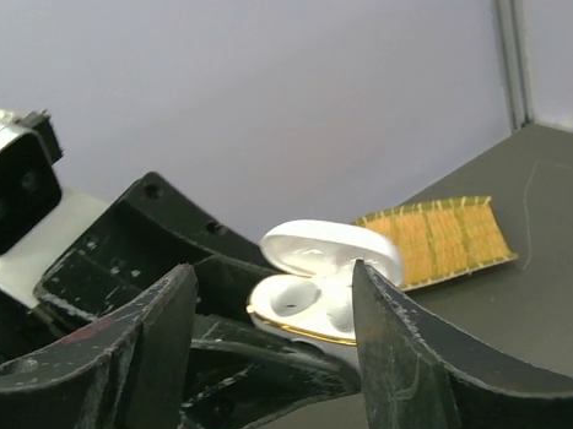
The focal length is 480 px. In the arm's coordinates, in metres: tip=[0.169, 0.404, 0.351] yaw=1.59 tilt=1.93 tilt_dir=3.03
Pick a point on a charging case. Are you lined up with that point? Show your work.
Charging case: at (302, 303)
Spot straight below the gripper: (302, 337)
Error right in the picture ≈ 0.002 m
Error up in the picture ≈ 0.010 m
Picture right, in the arm's axes = (cos(yaw), sin(yaw)) = (cos(1.59), sin(1.59)) = (-0.019, 1.000)
Picture up, in the arm's axes = (-sin(yaw), cos(yaw)) = (-1.000, -0.019)
Move = error right × picture right + error up × picture up = 0.002 × (-0.019, 1.000) + 0.010 × (-1.000, -0.019) = (-0.010, 0.002) m
New position = tip + move = (0.169, 0.404) + (-0.010, 0.002) = (0.159, 0.406) m
Distance to move = √((-0.010)² + 0.002²) = 0.010 m
Lined up (within 0.02 m)? 0.010 < 0.02, so yes
